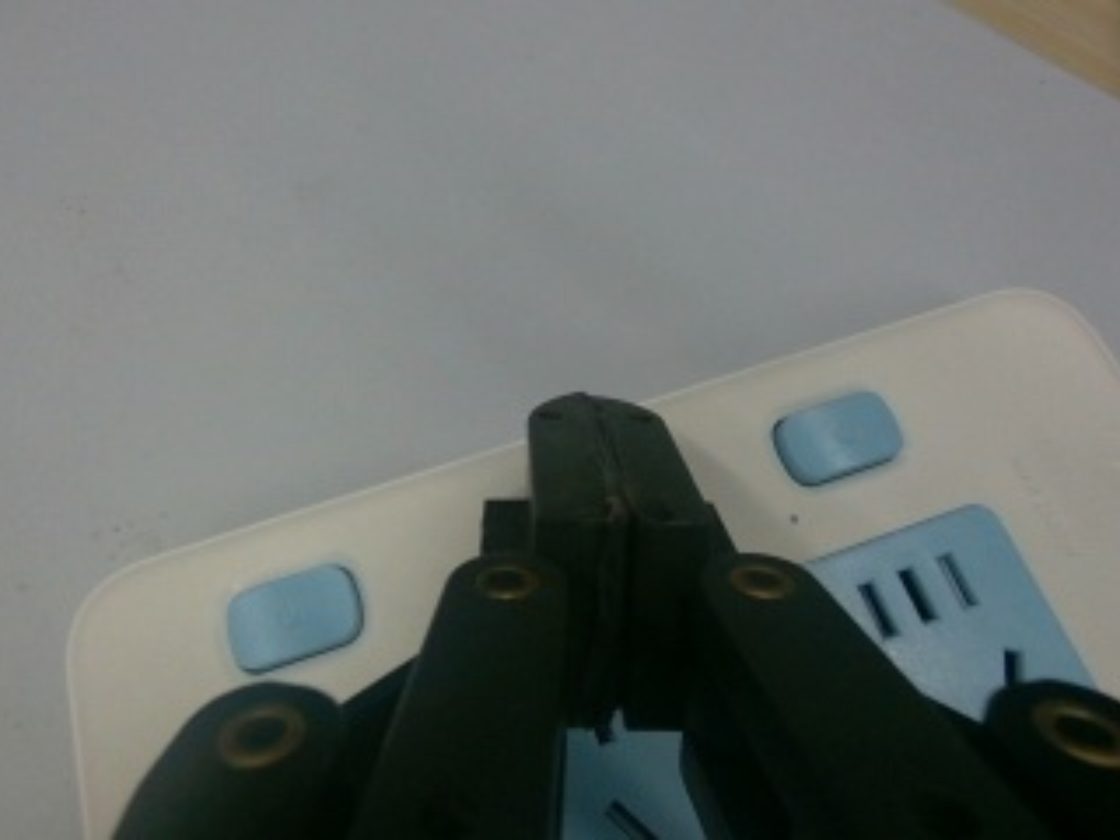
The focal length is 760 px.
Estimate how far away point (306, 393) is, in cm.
15.1
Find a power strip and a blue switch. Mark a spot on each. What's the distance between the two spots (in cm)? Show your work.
Power strip: pixel (1030, 439), depth ≈ 11.4 cm
Blue switch: pixel (838, 439), depth ≈ 11.3 cm
Gap across the image ≈ 3.0 cm
Depth gap = 11.4 − 11.3 = 0.1 cm
Distance = √(gap across the image² + depth gap²) = √(3.0² + 0.1²) = 3.0 cm
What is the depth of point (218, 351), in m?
0.154
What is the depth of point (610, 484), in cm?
8.2
